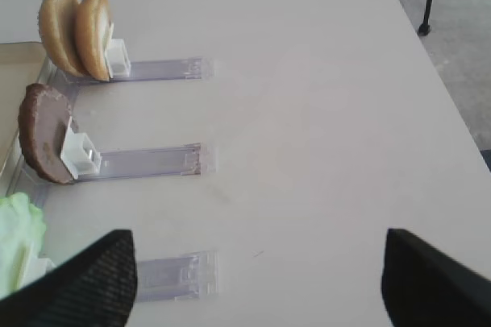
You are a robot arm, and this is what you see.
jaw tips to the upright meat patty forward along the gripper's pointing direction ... 19.7 cm.
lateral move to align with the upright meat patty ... Left: 16.7 cm.
